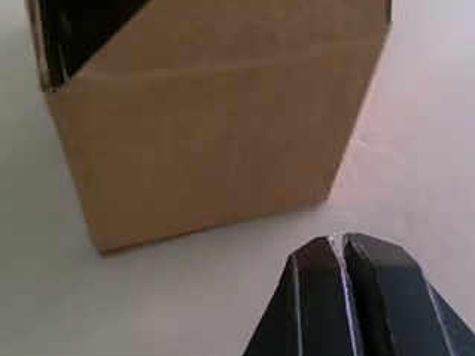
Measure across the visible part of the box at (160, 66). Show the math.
Actual size ≈ 6.3 cm
Endpoints: (37, 66), (375, 66)
Size in pixels = 375 - 37 = 338 px
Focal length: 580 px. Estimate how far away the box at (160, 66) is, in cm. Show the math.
Depth = focal length · actual size / size in pixels = 580 · 6.3 / 338 = 10.8 cm
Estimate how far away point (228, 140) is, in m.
0.12
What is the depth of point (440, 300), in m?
0.07
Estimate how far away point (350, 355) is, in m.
0.07
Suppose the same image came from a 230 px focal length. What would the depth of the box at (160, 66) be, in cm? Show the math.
Depth = focal length · actual size / size in pixels = 230 · 6.3 / 338 = 4.3 cm
